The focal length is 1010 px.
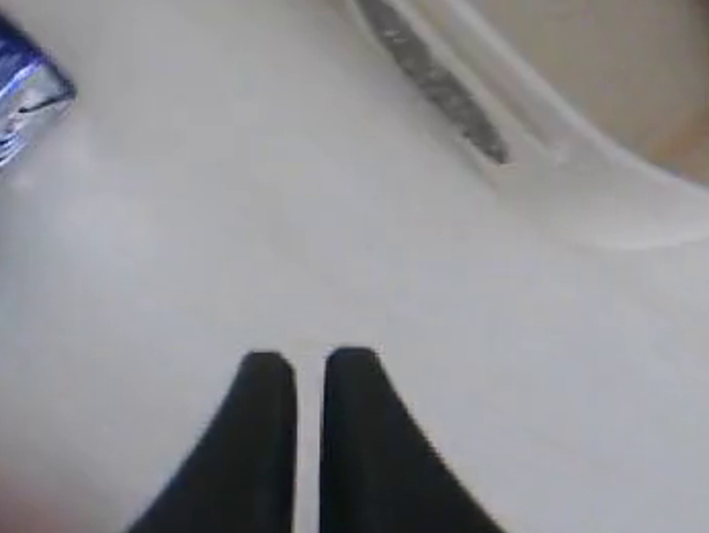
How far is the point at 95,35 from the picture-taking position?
0.35m

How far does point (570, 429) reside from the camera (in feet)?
1.06

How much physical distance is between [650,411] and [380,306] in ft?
0.29

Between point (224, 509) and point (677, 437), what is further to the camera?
point (677, 437)

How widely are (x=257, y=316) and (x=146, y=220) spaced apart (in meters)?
0.05

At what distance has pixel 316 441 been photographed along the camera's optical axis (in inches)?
3.87

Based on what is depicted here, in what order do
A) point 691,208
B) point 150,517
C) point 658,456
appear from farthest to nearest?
1. point 658,456
2. point 691,208
3. point 150,517

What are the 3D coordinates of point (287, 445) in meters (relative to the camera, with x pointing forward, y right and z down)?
(0.098, -0.006, 0.017)

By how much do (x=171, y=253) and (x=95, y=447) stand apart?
0.216 ft

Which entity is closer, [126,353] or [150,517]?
[150,517]

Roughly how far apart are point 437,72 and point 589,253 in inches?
3.94

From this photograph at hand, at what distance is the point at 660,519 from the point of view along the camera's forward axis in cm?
32.0

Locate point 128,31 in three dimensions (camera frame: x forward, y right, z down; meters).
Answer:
(0.348, -0.080, -0.083)

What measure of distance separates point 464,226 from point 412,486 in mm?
250

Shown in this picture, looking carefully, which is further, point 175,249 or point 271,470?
point 175,249

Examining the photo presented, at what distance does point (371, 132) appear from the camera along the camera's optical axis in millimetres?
340

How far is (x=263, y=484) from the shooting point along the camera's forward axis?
0.09 metres

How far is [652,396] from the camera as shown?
12.80 inches

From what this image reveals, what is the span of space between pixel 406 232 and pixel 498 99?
4.57 inches

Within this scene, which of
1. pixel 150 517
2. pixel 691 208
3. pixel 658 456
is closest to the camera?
pixel 150 517

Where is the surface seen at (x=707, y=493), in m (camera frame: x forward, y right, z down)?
(0.321, 0.106, 0.067)

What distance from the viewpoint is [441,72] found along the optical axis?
0.26 metres

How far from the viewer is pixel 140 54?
0.35 meters
